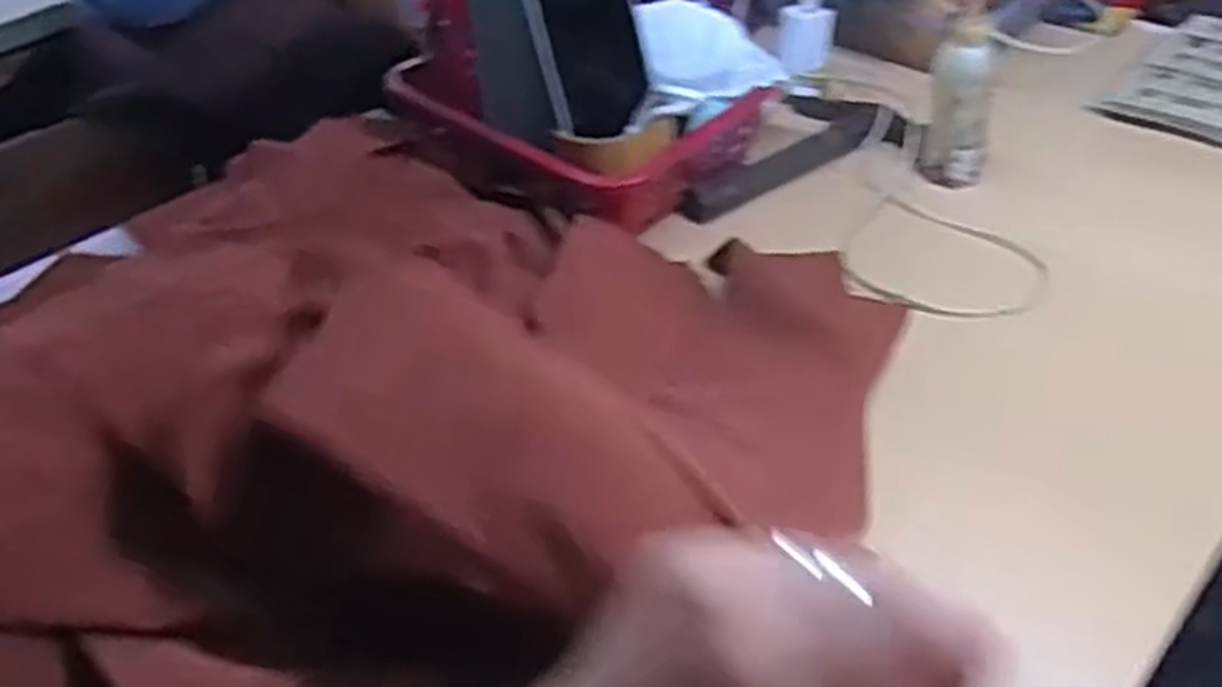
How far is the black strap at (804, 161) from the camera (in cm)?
81.5
